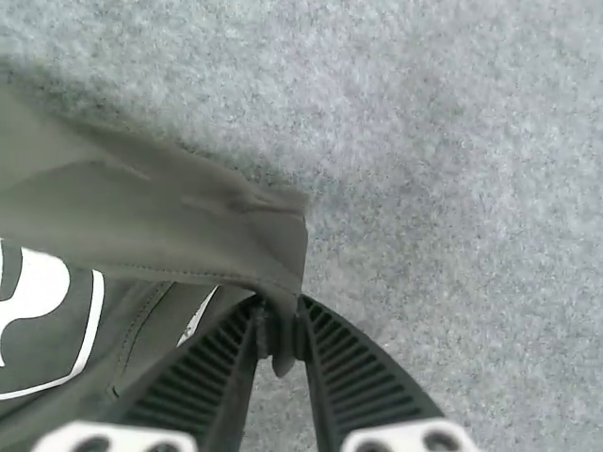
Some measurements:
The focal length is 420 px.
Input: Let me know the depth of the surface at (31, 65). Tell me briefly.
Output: From where the picture was taken, the surface at (31, 65) is about 20.4 cm away.
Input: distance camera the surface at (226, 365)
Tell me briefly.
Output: In this image, the depth of the surface at (226, 365) is roughly 9.7 cm.
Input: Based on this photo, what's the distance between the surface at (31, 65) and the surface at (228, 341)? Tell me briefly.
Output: From the surface at (31, 65) to the surface at (228, 341) it is 18.5 cm.
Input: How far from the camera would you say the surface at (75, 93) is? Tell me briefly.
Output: The camera is separated from the surface at (75, 93) by 21.1 cm.
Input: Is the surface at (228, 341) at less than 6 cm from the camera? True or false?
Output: False.
